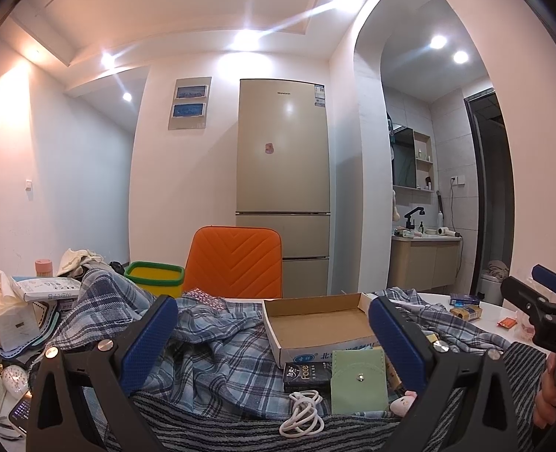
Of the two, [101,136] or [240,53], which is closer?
[240,53]

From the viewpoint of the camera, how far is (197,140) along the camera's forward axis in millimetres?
1600

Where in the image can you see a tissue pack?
[9, 315]

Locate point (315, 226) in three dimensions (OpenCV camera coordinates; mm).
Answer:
(206, 3, 1231)

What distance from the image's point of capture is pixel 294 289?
1231 millimetres

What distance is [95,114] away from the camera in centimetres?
206.6

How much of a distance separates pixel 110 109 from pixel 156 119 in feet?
5.063

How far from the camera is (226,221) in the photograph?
1666 mm

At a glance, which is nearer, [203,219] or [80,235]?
[203,219]

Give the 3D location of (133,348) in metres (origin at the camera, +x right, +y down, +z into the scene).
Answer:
(-0.052, 0.045, 0.061)

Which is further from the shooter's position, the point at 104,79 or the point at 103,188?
the point at 103,188

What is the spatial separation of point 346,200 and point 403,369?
63.18 inches

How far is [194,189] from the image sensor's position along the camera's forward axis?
5.317 ft

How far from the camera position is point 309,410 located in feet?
0.476

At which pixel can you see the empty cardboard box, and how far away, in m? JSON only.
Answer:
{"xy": [318, 324], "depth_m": 0.424}

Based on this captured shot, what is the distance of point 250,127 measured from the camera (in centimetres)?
115.6

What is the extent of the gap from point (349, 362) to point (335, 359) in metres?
0.018

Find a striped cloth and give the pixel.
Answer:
(235, 428)

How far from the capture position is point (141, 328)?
72mm

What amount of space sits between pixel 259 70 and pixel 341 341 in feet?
6.641
